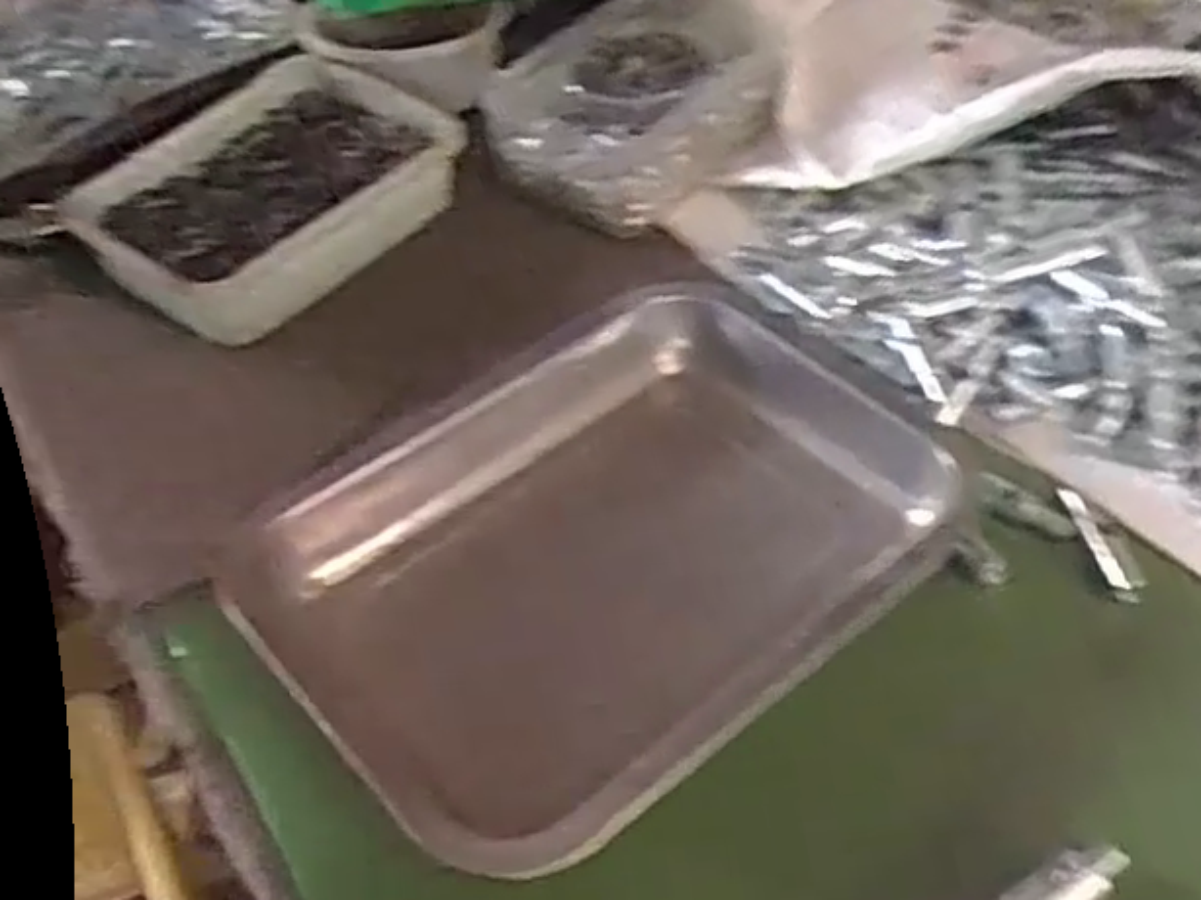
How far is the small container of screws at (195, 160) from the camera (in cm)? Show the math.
Edge pixels: (122, 288), (424, 101)
Real size ≈ 18.2 cm
Size in pixels = √((424 - 122)² + (288 - 101)²) = 355 px
Focal length ≈ 1270 px
Distance from the camera = focal length × real size / size in pixels = 1270 × 18.2 / 355 = 65.1 cm
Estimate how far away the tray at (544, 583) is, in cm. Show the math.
Edge pixels: (336, 753), (819, 357)
Real size ≈ 24.2 cm
Size in pixels = √((819 - 336)² + (753 - 357)²) = 625 px
Distance from the camera = focal length × real size / size in pixels = 1270 × 24.2 / 625 = 49.2 cm
